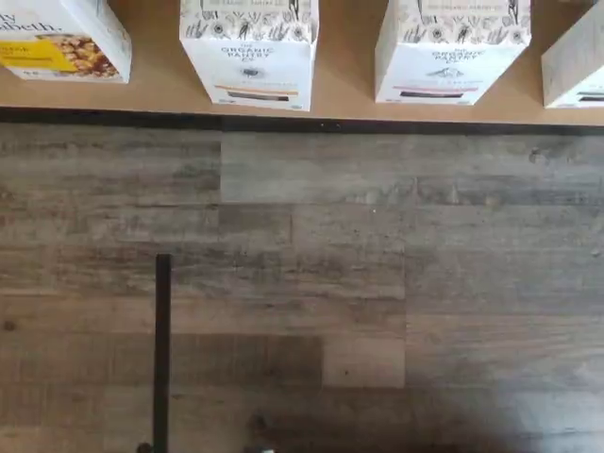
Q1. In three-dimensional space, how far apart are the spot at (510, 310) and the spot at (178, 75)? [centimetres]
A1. about 51.5 cm

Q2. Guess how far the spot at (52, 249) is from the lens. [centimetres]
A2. about 75.1 cm

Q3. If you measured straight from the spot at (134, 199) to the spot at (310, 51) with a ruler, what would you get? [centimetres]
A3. about 34.9 cm

